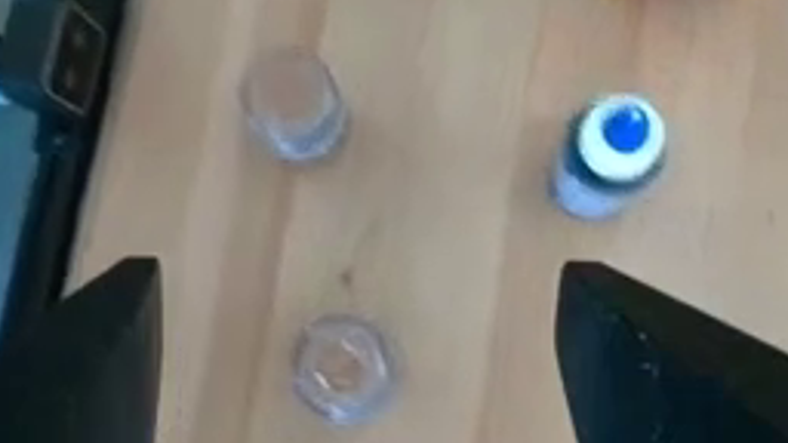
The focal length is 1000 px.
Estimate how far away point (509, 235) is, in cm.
43.1
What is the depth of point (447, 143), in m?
0.444
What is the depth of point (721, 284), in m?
0.411
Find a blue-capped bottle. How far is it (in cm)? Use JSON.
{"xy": [611, 155], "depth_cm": 33.7}
